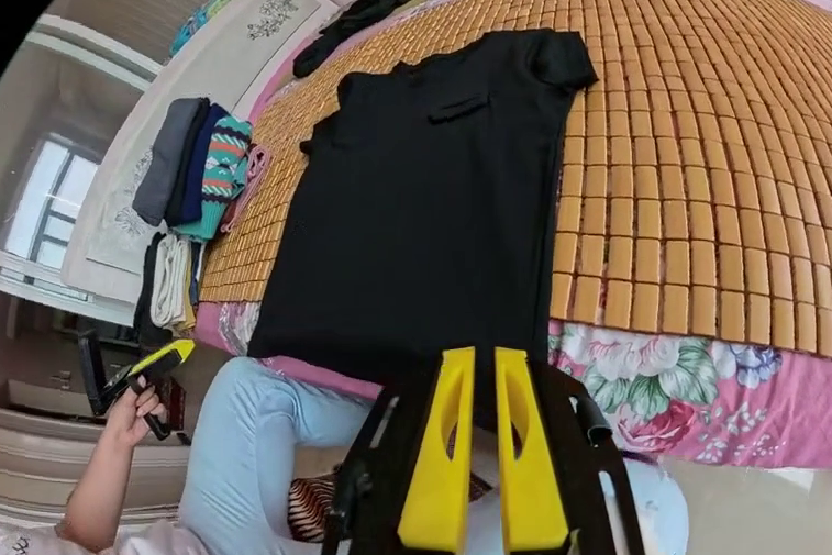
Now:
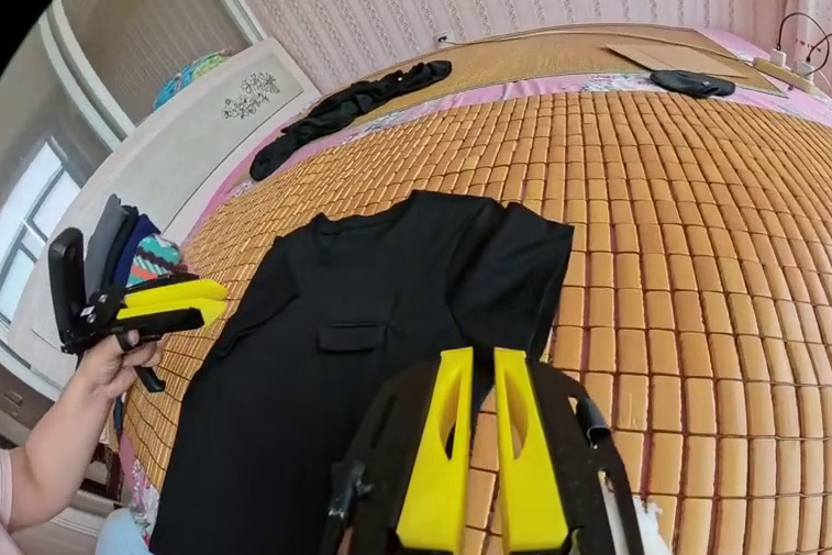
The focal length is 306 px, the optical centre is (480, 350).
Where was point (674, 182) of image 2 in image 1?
[675, 18]
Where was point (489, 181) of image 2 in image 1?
[541, 22]
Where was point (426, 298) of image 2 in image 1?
[515, 77]
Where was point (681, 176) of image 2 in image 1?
[681, 15]
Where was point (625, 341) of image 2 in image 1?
[650, 81]
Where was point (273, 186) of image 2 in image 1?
[329, 69]
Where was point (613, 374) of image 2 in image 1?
[646, 94]
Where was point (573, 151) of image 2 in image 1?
[601, 2]
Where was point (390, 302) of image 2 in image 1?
[487, 84]
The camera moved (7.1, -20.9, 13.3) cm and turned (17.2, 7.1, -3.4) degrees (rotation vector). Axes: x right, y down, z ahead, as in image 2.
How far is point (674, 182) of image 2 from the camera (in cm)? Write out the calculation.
Same point in image 1: (675, 18)
Lens distortion: too large to triangulate
Depth by eye ≈ 27.5 cm
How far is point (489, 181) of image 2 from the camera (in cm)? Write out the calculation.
Same point in image 1: (541, 22)
Lens distortion: too large to triangulate
Depth by eye ≈ 35.4 cm
